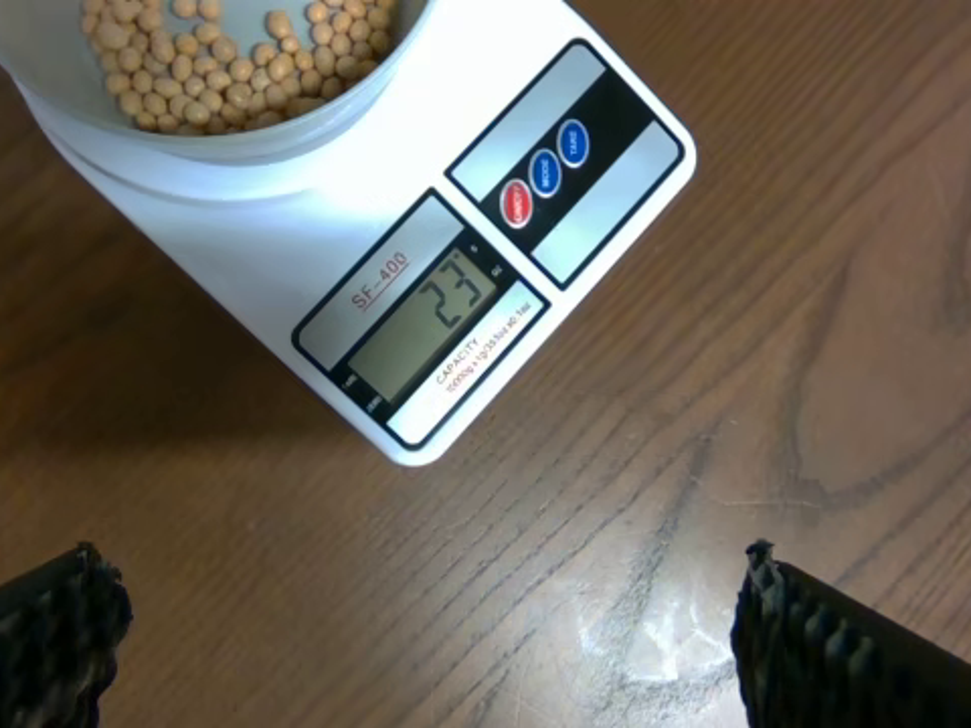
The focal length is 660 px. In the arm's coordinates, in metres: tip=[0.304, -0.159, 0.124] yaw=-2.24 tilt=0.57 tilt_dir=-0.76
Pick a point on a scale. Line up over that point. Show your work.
Scale: pixel (401, 249)
Going straight down, the gripper lands at: (412, 507)
Gap right in the picture ≈ -0.005 m
Gap up in the picture ≈ 0.084 m
Picture right, in the arm's axes = (cos(yaw), sin(yaw)) = (cos(-2.24), sin(-2.24)) = (-0.620, -0.784)
Picture up, in the arm's axes = (-sin(yaw), cos(yaw)) = (0.784, -0.620)
Move = gap right * picture right + gap up * picture up = -0.005 * (-0.620, -0.784) + 0.084 * (0.784, -0.620) = (0.069, -0.048) m
Target = tip + move = (0.304, -0.159) + (0.069, -0.048) = (0.373, -0.207) m
Distance to move = sqrt(0.069^2 + (-0.048)^2) = 0.084 m
Lined up before moving (within 0.02 m)? 0.084 >= 0.02, so no
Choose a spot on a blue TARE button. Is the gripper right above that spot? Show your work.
Blue TARE button: pixel (573, 138)
Going straight down, the gripper lands at: (412, 507)
Gap right in the picture ≈ 0.052 m
Gap up in the picture ≈ 0.124 m
Picture right, in the arm's axes = (cos(yaw), sin(yaw)) = (cos(-2.24), sin(-2.24)) = (-0.620, -0.784)
Picture up, in the arm's axes = (-sin(yaw), cos(yaw)) = (0.784, -0.620)
Move = gap right * picture right + gap up * picture up = 0.052 * (-0.620, -0.784) + 0.124 * (0.784, -0.620) = (0.065, -0.118) m
Target = tip + move = (0.304, -0.159) + (0.065, -0.118) = (0.369, -0.277) m
Distance to move = sqrt(0.065^2 + (-0.118)^2) = 0.135 m
Lined up (within 0.02 m)? 0.135 >= 0.02, so no
